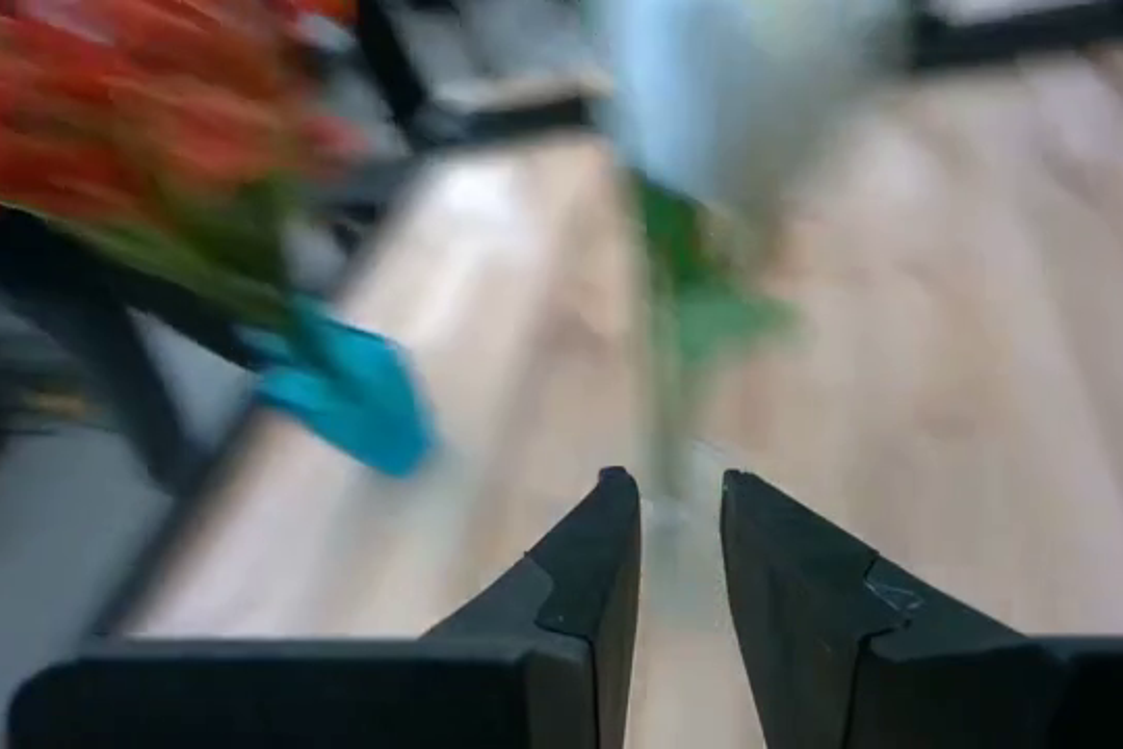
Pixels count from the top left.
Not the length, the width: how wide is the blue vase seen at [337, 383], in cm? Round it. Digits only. 7
